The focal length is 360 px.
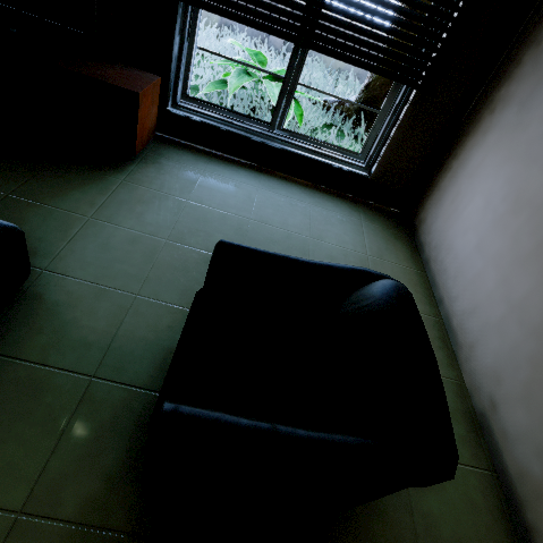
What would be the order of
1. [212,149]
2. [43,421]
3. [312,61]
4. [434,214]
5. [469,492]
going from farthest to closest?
[312,61]
[212,149]
[434,214]
[469,492]
[43,421]

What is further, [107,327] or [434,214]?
[434,214]

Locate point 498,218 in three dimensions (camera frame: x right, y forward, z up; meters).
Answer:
(1.49, 2.33, 0.36)

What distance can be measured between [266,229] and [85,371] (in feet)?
5.16

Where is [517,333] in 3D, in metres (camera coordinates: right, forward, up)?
(1.34, 1.98, -0.33)

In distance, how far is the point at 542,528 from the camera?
5.37 ft

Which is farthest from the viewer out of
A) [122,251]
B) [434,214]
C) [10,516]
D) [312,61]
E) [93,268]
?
[312,61]

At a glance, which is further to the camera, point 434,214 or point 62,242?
point 434,214

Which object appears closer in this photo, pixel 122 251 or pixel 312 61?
pixel 122 251

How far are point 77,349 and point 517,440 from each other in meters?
2.16

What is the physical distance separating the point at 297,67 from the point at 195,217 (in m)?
1.52

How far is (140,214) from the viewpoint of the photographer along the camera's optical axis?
8.15 feet

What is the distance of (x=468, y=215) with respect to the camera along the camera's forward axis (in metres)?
2.64

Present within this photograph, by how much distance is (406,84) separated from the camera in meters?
2.78

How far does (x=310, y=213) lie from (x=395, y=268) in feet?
2.77

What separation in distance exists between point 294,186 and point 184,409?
8.88 feet

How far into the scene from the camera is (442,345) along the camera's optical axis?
8.08 feet

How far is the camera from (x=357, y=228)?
3.20 metres

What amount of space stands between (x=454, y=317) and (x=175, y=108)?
285cm

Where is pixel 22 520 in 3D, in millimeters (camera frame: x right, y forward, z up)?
(-820, 1285, -811)

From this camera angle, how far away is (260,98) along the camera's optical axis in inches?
239

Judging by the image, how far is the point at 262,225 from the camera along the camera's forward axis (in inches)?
111

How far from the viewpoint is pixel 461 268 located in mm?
2578
